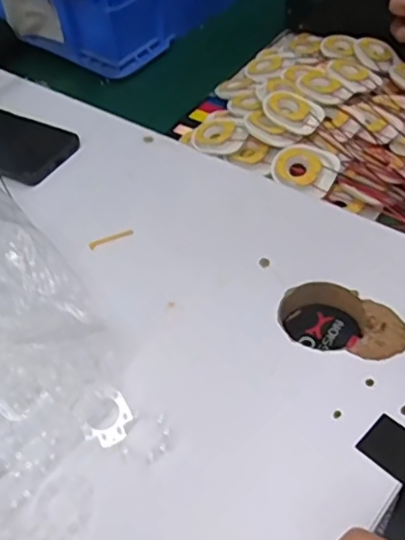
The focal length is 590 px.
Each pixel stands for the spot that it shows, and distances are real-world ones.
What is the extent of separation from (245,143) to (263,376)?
0.867 ft

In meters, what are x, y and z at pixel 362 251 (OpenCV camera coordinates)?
(0.125, -0.014, 0.470)

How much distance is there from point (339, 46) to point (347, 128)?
0.572ft

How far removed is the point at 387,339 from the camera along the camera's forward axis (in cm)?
41.5

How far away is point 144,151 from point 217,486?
13.78 inches

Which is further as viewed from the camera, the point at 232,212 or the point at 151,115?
the point at 151,115

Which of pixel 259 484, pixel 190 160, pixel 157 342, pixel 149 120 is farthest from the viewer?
pixel 149 120

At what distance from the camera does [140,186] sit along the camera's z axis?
551 mm

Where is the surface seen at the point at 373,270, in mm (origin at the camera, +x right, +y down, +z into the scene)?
(129, 1, 454)

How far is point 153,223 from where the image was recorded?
1.683ft

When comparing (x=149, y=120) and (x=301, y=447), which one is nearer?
(x=301, y=447)

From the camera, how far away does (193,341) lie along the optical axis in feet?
1.374

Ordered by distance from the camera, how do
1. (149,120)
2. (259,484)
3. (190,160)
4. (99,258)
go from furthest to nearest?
(149,120), (190,160), (99,258), (259,484)

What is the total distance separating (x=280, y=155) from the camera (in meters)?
0.550

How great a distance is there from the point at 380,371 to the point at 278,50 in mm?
474

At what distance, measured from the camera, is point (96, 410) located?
37.9 cm

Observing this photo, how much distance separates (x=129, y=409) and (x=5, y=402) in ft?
0.267

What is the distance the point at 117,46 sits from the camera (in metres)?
0.733

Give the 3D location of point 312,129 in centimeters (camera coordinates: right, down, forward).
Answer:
(10.4, -13.4, 56.6)

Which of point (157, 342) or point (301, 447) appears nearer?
point (301, 447)

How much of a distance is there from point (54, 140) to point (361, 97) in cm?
31.9

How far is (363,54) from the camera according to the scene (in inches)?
26.97

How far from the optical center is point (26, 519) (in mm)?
340
